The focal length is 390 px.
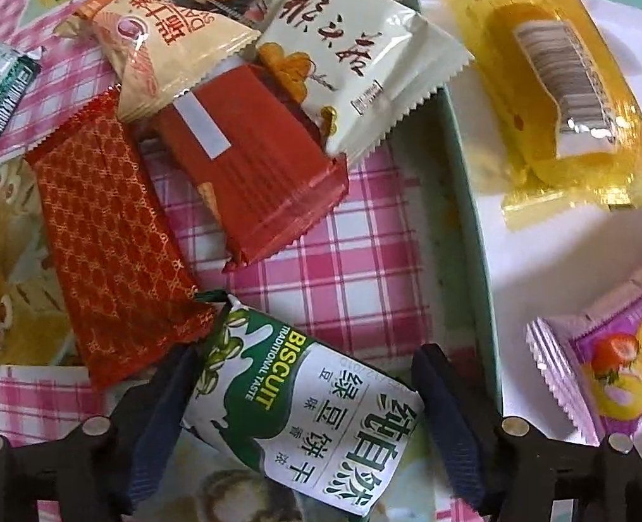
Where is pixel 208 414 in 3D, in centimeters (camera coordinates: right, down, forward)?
(-3.0, 4.2, 9.8)

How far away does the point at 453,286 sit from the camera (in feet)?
0.425

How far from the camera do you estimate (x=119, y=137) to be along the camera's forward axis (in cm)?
14.0

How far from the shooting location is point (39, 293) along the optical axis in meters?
0.140

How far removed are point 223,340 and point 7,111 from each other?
7.86 inches

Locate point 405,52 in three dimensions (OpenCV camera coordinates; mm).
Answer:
(30, -71, 117)

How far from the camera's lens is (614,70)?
0.301ft

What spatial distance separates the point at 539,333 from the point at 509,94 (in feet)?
0.260

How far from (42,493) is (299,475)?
0.067 metres

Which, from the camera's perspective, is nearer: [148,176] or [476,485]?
[476,485]

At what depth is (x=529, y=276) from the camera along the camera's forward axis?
125 millimetres

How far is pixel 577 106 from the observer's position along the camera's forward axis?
0.091m

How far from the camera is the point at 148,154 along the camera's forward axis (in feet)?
0.498

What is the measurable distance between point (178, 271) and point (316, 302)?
49 millimetres

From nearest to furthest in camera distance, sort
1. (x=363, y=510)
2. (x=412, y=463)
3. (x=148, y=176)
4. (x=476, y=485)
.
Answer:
(x=476, y=485)
(x=363, y=510)
(x=412, y=463)
(x=148, y=176)

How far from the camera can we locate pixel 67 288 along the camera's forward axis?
130 mm

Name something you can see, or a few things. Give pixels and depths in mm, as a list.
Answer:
- tabletop (345,268): 134 mm
- white tray (542,274): 124 mm
- yellow cake pack (567,97): 92 mm
- green-and-white biscuit pack (304,417): 97 mm

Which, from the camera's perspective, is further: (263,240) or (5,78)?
(5,78)
